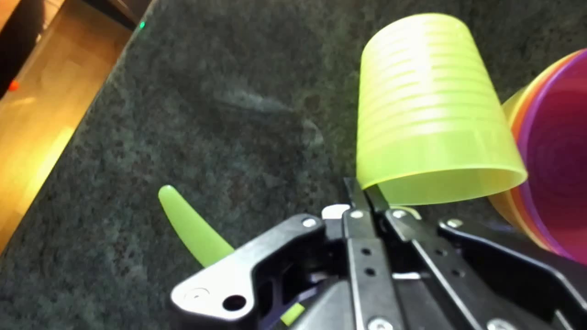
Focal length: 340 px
How far do you reckon the spot at pixel 459,102 is from the tabletop at 252,151 (mm)? Answer: ~124 millimeters
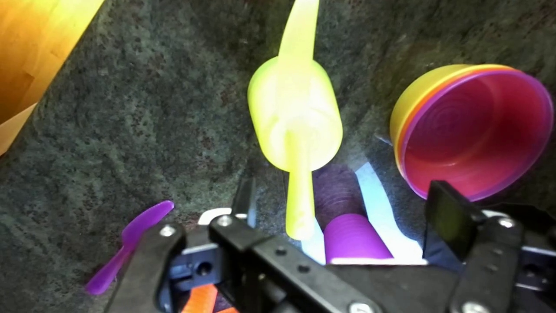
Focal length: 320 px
How far do you reckon the yellow cup at 326,117 is from the spot at pixel 469,197 (mm)? Answer: ~166 millimeters
